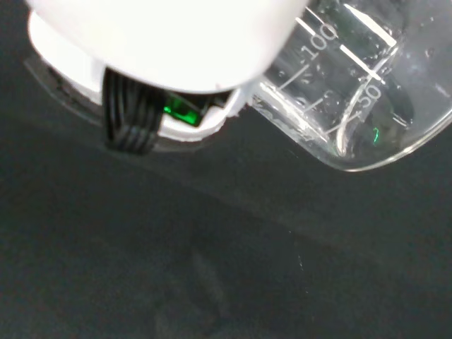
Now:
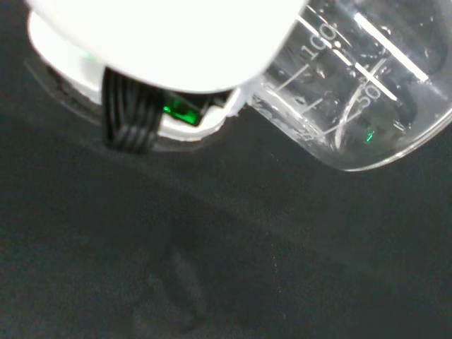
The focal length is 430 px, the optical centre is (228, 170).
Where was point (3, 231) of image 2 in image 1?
[24, 235]
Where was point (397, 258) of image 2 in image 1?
[433, 255]
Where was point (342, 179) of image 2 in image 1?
[367, 174]
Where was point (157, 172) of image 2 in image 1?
[173, 173]
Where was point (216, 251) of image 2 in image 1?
[237, 251]
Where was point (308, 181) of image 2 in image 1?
[331, 177]
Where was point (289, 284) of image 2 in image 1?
[317, 285]
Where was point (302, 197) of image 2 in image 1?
[325, 193]
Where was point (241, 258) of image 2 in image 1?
[264, 257]
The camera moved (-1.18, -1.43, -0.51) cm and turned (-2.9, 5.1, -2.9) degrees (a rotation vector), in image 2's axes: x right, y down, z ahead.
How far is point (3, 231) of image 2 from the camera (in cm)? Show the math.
Match in image 1: (24, 235)
Lens distortion: small
Corrected for the turn = (24, 235) rotated by (2.9, -5.1, 2.9) degrees = (-26, 204)
Disparity in x = -26 − 3 = -29 px
Pixels from centre = -26 − 228 = -254 px
Depth = (focal length × move right − pixels from centre × move ahead) ÷ disparity = (430 × (-1.18) − (-254) × (-0.51)) ÷ (-29) = (-507.4 − 129.54) ÷ (-29) = -636.94 ÷ (-29) = 22.0 cm
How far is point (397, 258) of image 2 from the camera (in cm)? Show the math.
Match in image 1: (433, 255)
Lens distortion: small
Corrected for the turn = (433, 255) rotated by (2.9, -5.1, 2.9) degrees = (382, 239)
Disparity in y = 239 − 258 = -19 px
Pixels from centre = 239 − 170 = 69 px
Depth = (focal length × move down − pixels from centre × move ahead) ÷ disparity = (430 × (-1.43) − 69 × (-0.51)) ÷ (-19) = (-614.9 − (-35.19)) ÷ (-19) = -579.71 ÷ (-19) = 30.5 cm
